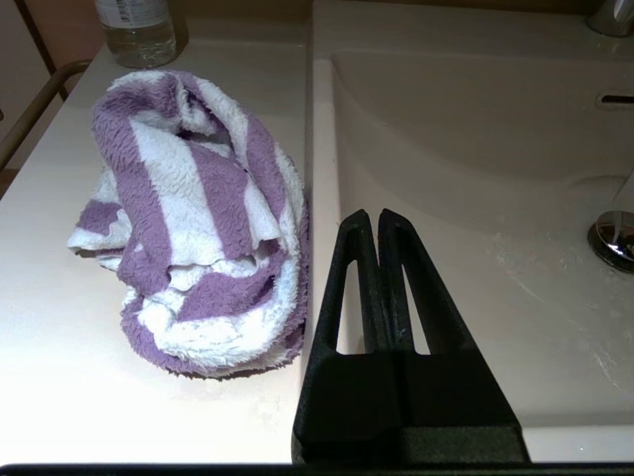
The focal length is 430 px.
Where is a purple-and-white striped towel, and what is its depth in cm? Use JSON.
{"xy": [196, 225], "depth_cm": 22.1}
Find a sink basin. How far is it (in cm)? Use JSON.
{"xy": [506, 165], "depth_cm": 41.5}
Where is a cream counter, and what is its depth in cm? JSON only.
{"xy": [11, 371], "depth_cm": 22.1}
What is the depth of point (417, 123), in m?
0.397
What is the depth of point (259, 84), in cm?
43.1
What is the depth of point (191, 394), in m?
0.220
